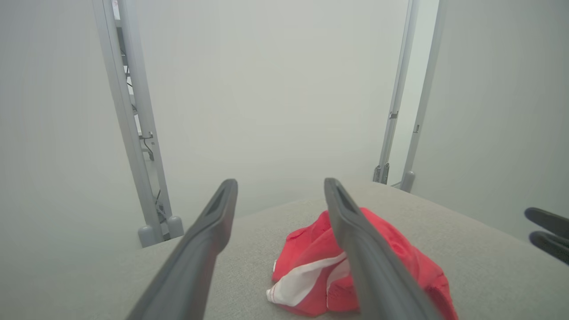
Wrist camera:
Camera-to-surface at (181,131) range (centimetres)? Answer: 59.7 centimeters.
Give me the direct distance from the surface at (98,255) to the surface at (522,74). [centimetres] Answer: 135.7 centimeters.
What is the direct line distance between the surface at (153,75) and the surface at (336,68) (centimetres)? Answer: 59.1 centimeters.
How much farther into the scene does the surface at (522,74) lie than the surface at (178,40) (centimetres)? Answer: 10.7 centimeters.
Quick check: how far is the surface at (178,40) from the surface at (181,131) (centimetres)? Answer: 22.7 centimeters.
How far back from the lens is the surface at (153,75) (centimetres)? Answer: 52.1 centimeters.
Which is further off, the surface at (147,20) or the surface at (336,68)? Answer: The surface at (336,68).
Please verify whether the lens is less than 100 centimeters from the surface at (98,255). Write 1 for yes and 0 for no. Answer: 1
